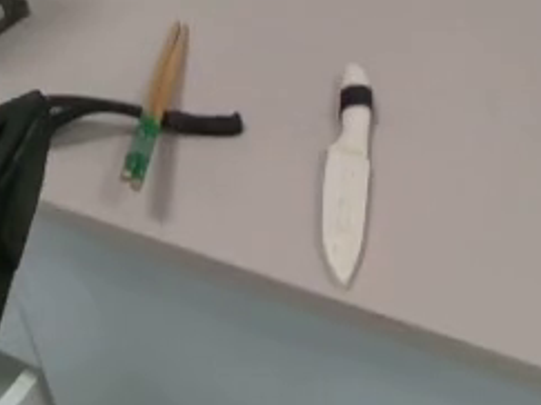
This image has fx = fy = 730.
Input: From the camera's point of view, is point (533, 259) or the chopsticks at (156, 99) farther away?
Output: That's the chopsticks at (156, 99).
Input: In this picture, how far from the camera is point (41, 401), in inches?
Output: I'd estimate 26.5 in.
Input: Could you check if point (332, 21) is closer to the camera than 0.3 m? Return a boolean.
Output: False
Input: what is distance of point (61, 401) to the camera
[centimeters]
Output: Point (61, 401) sits about 64.7 cm away.
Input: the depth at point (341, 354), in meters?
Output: Maybe 0.432 m.
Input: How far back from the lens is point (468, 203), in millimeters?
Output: Point (468, 203) sits about 430 mm away.
